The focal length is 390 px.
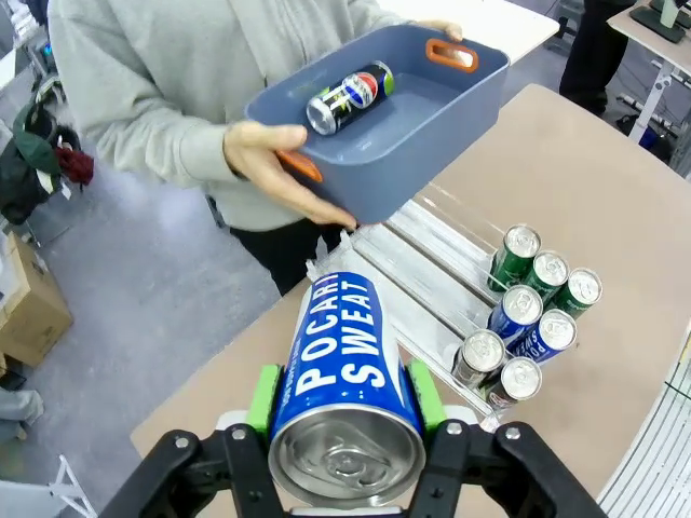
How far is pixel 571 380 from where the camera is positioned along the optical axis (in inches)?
20.25

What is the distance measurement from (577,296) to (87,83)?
67.2 centimetres

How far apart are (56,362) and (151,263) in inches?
29.25

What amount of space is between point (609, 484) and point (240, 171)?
80.4 cm

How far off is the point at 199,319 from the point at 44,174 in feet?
4.028

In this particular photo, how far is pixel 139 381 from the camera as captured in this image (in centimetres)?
146.6

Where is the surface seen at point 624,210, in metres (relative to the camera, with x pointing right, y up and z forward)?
(0.563, 0.104, 0.646)

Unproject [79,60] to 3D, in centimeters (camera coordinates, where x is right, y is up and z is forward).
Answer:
(-32.8, 24.6, 34.8)

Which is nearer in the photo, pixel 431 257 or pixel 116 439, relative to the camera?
pixel 431 257

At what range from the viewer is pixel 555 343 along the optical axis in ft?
1.345

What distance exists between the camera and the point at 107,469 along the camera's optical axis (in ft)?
4.130

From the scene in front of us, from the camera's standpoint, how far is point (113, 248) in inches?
72.78

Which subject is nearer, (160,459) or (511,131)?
(160,459)

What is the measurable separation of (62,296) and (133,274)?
0.503 meters

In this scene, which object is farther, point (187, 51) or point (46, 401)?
point (46, 401)

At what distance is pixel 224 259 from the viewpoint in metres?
1.738

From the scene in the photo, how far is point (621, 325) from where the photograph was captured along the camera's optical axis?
0.542 metres

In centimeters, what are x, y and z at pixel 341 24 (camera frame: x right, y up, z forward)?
(-0.9, 36.4, 51.9)

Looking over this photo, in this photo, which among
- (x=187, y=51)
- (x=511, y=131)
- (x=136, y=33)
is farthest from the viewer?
(x=511, y=131)

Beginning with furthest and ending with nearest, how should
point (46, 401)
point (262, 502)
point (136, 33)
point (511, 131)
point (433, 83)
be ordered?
point (46, 401) → point (511, 131) → point (433, 83) → point (136, 33) → point (262, 502)

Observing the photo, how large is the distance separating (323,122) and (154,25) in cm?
24.7

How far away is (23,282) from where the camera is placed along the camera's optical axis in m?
1.349

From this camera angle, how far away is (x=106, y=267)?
5.878ft
